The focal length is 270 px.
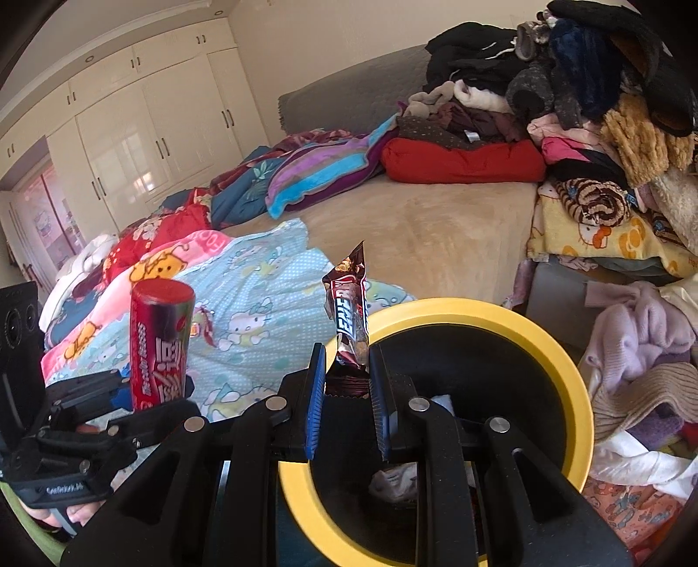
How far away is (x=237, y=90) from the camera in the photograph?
89.13 inches

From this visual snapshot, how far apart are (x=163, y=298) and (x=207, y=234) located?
0.717 metres

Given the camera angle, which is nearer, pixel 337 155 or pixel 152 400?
pixel 152 400

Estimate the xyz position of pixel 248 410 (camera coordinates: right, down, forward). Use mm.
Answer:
(-31, 39, 74)

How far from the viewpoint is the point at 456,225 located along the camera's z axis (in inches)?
19.47

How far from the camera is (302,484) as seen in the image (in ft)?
0.526

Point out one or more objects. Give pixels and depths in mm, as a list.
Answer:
- snack wrapper (349,322): 124 mm

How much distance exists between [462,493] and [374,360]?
69mm

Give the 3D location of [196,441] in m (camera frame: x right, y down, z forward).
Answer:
(-0.042, 0.043, 0.057)

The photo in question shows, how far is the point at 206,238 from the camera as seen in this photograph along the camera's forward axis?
701 millimetres

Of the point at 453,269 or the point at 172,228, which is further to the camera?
the point at 172,228

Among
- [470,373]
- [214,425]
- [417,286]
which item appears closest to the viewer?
[214,425]

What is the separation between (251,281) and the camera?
489mm

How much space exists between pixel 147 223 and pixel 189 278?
55.8cm

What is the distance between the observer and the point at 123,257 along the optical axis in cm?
73.4

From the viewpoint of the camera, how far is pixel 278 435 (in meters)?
0.069

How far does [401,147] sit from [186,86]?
277.1cm

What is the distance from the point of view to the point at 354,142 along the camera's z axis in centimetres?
88.2
